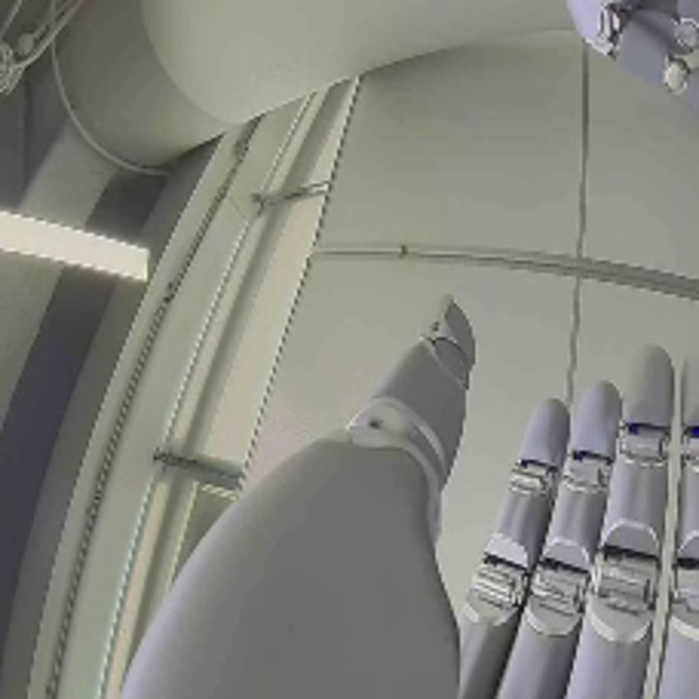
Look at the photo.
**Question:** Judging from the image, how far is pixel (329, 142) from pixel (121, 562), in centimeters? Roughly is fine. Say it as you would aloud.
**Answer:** two hundred three centimetres

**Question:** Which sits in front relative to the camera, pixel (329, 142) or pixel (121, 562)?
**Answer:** pixel (121, 562)

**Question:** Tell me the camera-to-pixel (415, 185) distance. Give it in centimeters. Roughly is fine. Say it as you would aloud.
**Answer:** one hundred thirty-three centimetres

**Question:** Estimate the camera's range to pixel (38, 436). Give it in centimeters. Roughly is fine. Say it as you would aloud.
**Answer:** one hundred fifty-one centimetres

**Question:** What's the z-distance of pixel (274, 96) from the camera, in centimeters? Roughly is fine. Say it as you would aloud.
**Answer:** one hundred sixty centimetres

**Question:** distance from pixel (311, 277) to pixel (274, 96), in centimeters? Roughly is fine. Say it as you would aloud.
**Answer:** sixty-eight centimetres

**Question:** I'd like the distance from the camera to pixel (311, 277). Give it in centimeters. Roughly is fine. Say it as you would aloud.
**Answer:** one hundred thirty-nine centimetres

